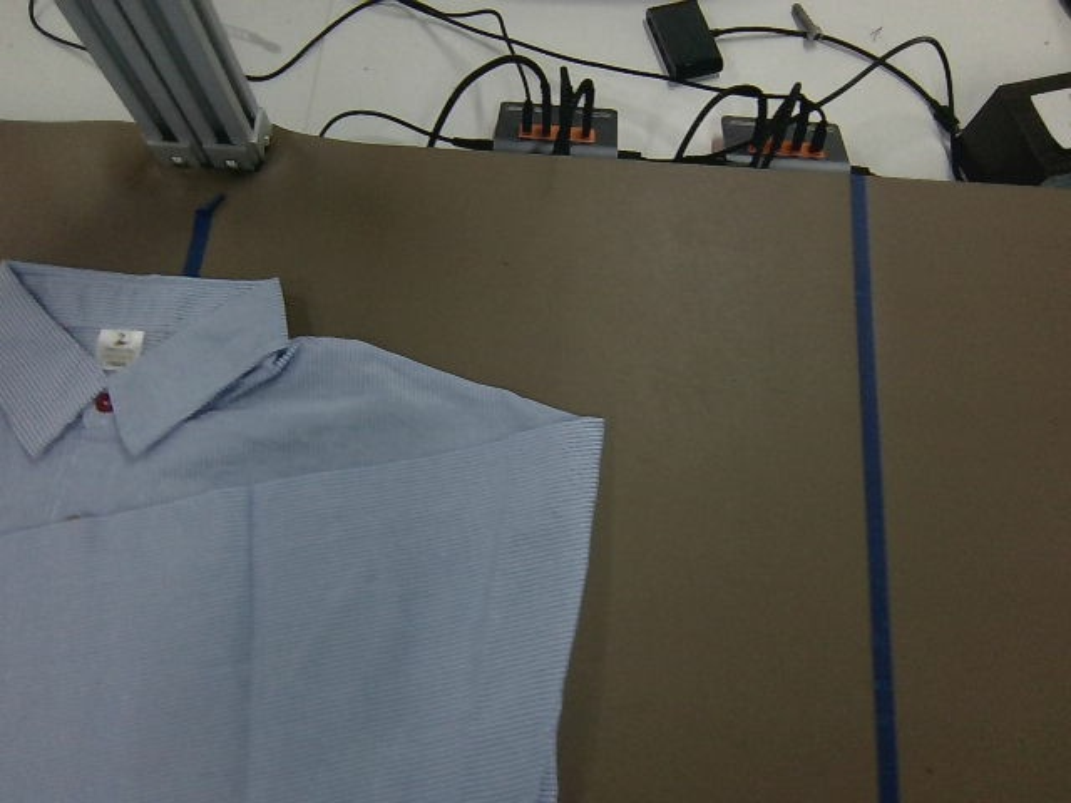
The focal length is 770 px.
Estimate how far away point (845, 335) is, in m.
0.45
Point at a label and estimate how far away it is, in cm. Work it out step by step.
Pixel: (117, 343)
Edges: (96, 350), (141, 350)
Size in the image = 141 - 96 = 45 px
Real size ≈ 2.6 cm
Depth = focal length × real size / size in the image = 770 × 2.6 / 45 = 44.5 cm
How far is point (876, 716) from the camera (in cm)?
38.3
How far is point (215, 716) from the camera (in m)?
0.38
